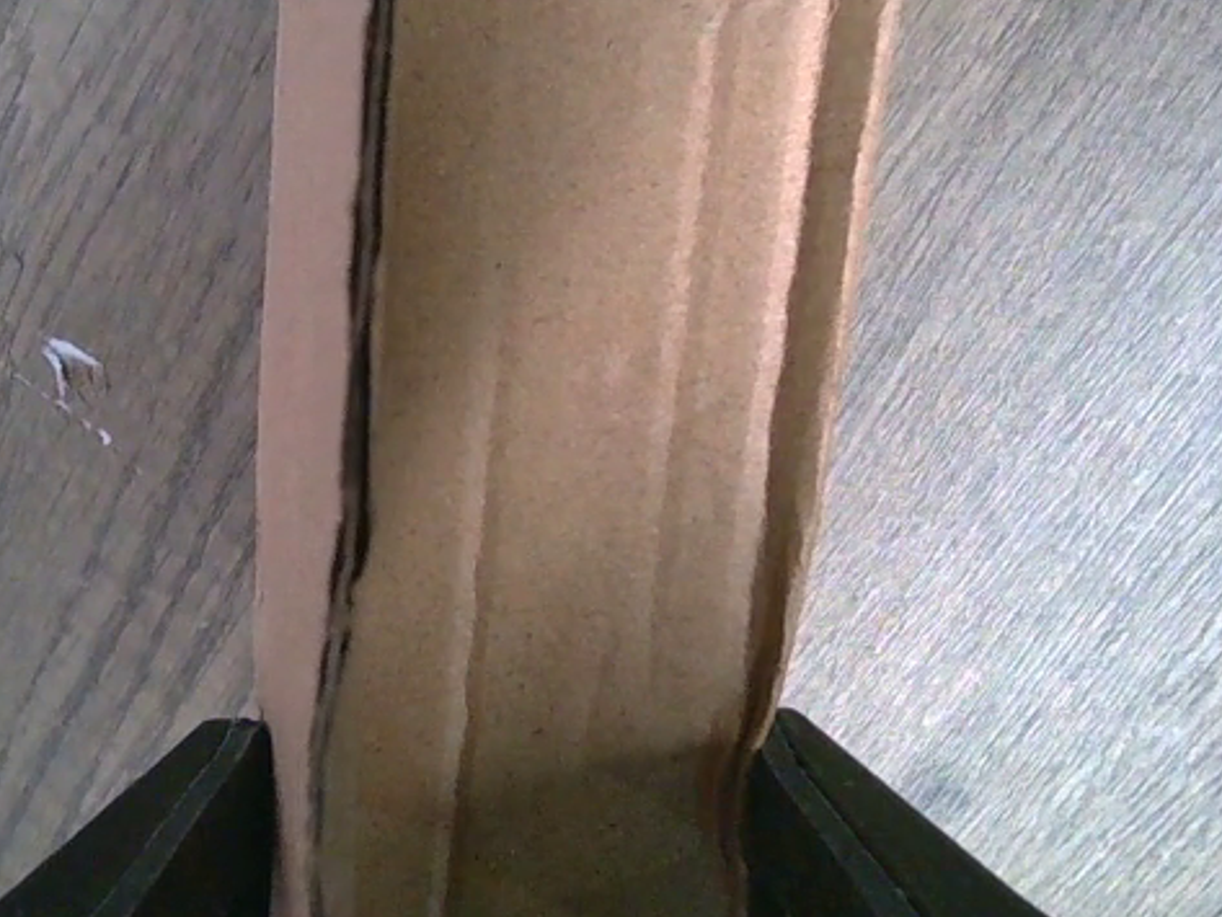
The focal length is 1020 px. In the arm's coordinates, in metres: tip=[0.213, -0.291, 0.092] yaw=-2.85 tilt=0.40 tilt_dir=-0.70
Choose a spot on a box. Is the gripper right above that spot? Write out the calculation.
Box: at (585, 9)
Where the gripper would land: (502, 772)
Offset right in the image ~ 0.009 m
Offset up in the image ~ 0.066 m
Image right, in the arm's axes = (cos(yaw), sin(yaw)) = (cos(-2.85), sin(-2.85)) = (-0.958, -0.287)
Image up, in the arm's axes = (-sin(yaw), cos(yaw)) = (0.287, -0.958)
Move = offset right * image right + offset up * image up = 0.009 * (-0.958, -0.287) + 0.066 * (0.287, -0.958) = (0.010, -0.066) m
Goal = tip + move = (0.213, -0.291) + (0.010, -0.066) = (0.223, -0.357) m
Length of the move = sqrt(0.010**2 + (-0.066)**2) = 0.067 m
Lined up (within 0.02 m)? 0.067 >= 0.02, so no
